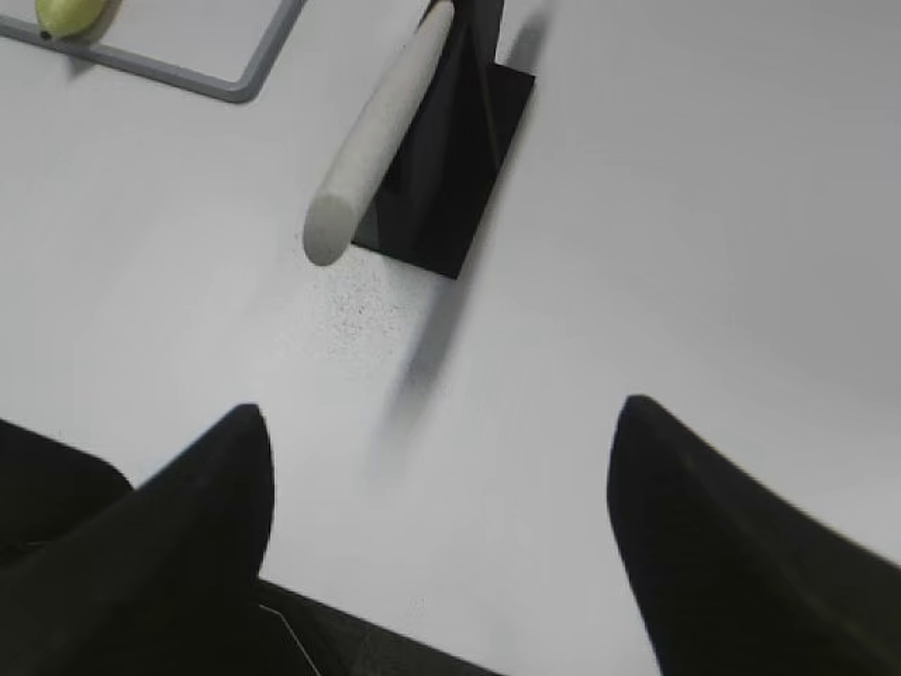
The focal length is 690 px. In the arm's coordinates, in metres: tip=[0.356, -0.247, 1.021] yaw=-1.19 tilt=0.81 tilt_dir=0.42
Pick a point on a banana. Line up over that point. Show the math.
Banana: pixel (61, 24)
Spot straight below the gripper: (461, 546)
Error right in the image ≈ -0.231 m
Error up in the image ≈ 0.297 m
Image right, in the arm's axes = (cos(yaw), sin(yaw)) = (cos(-1.19), sin(-1.19)) = (0.372, -0.928)
Image up, in the arm's axes = (-sin(yaw), cos(yaw)) = (0.928, 0.372)
Move = error right * image right + error up * image up = -0.231 * (0.372, -0.928) + 0.297 * (0.928, 0.372) = (0.190, 0.325) m
Target = tip + move = (0.356, -0.247) + (0.190, 0.325) = (0.546, 0.078) m
Distance to move = sqrt(0.190^2 + 0.325^2) = 0.376 m
Lined up before moving (within 0.02 m)? 0.376 >= 0.02, so no
